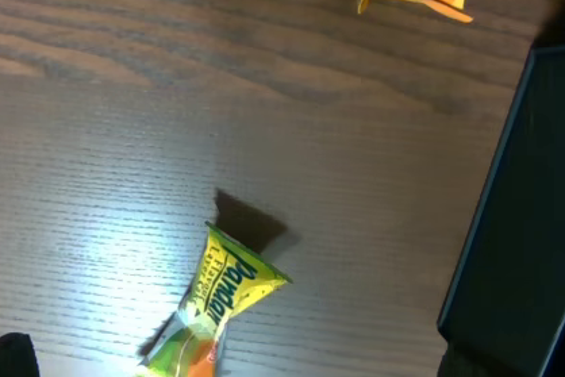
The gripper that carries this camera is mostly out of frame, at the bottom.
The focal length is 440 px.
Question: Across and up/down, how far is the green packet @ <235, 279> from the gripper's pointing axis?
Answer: right: 0.1 inches / down: 2.7 inches

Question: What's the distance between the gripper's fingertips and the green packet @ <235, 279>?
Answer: about 5.6 inches

